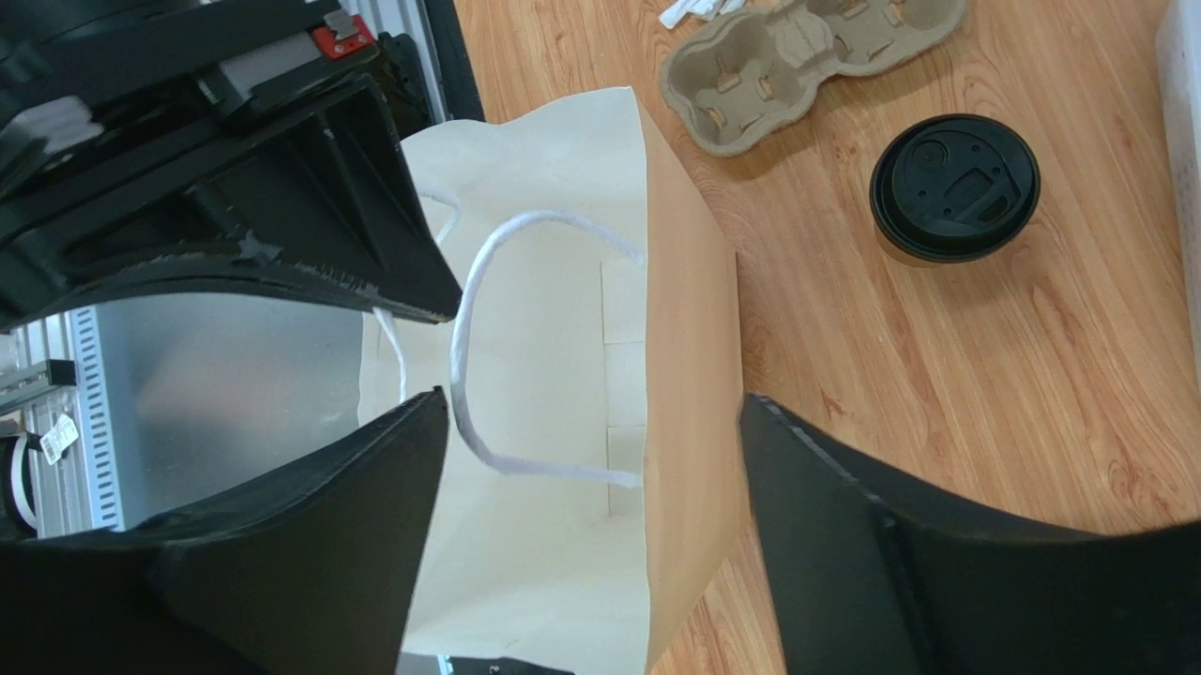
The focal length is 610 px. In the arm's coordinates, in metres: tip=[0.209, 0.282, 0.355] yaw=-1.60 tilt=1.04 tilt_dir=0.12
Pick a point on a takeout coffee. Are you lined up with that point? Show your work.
Takeout coffee: pixel (954, 187)
Where the gripper would land if it went straight down: (703, 414)
Offset right in the image ≈ 0.157 m
Offset up in the image ≈ 0.128 m
Image right, in the arm's axes = (cos(yaw), sin(yaw)) = (cos(-1.60), sin(-1.60)) = (-0.029, -1.000)
Image up, in the arm's axes = (-sin(yaw), cos(yaw)) = (1.000, -0.029)
Move = offset right × image right + offset up × image up = 0.157 × (-0.029, -1.000) + 0.128 × (1.000, -0.029) = (0.123, -0.161) m
Goal = tip + move = (0.209, 0.282) + (0.123, -0.161) = (0.332, 0.121) m
Length of the move = √(0.123² + (-0.161)²) = 0.203 m
Lined up (within 0.02 m)? 0.203 ≥ 0.02, so no
